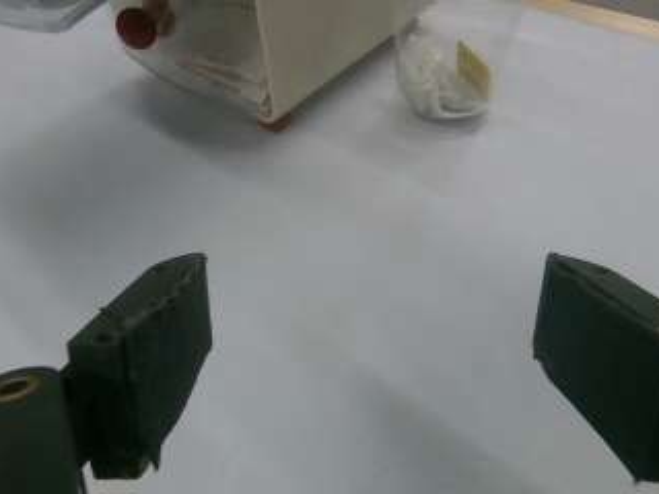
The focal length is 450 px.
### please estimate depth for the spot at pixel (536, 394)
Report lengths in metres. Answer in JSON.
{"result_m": 0.151}

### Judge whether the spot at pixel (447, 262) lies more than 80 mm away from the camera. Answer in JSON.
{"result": true}

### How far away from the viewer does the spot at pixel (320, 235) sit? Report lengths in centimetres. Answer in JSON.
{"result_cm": 19.4}

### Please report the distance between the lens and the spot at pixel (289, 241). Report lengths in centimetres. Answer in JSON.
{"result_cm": 19.3}

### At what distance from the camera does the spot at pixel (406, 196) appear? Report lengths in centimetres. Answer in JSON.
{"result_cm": 20.6}

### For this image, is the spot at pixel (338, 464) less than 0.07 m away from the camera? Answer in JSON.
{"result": false}

